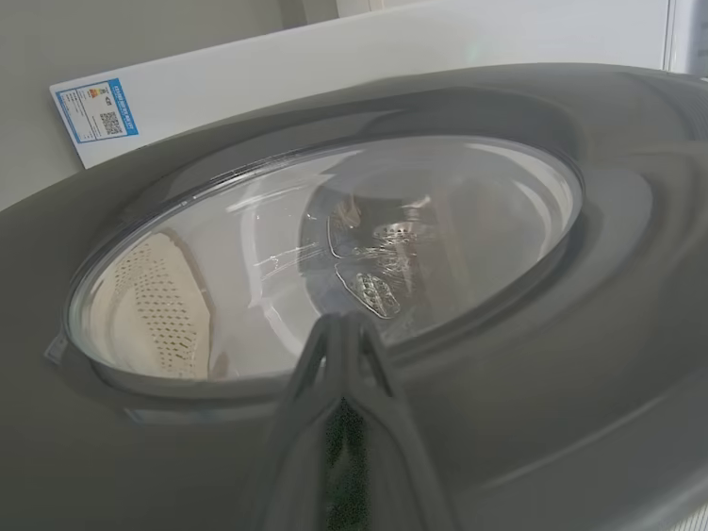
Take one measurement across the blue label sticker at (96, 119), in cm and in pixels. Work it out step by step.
Physical span: about 6.9 cm
Opposite edges: (89, 84), (101, 140)
Span in the image = sqrt((101 - 89)^2 + (140 - 84)^2) = 57 px
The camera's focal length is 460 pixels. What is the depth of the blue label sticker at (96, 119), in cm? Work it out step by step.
Distance = focal length * physical span / span in the image = 460 * 6.9 / 57 = 55.7 cm
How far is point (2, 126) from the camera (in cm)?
50.5
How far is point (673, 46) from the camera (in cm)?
33.9
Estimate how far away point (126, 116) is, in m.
0.551
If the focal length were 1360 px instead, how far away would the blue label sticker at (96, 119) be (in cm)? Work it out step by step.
Distance = focal length * physical span / span in the image = 1360 * 6.9 / 57 = 164.6 cm
